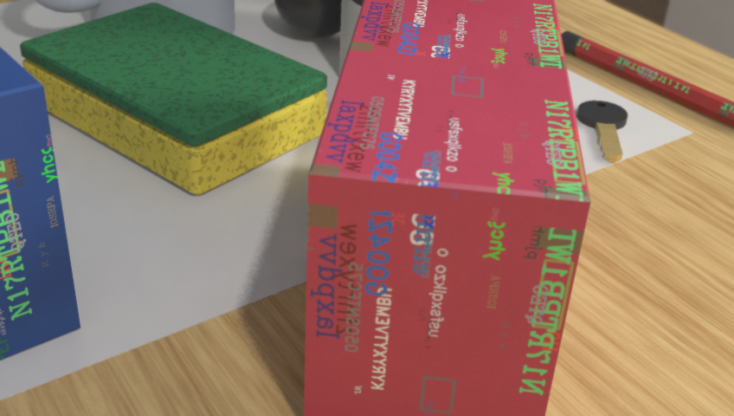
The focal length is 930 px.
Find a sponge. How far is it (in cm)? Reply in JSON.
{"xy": [178, 94], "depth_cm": 33.1}
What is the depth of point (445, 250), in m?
0.200
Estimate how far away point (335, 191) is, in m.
0.195
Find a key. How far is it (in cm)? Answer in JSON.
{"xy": [604, 125], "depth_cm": 37.8}
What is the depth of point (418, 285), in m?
0.206
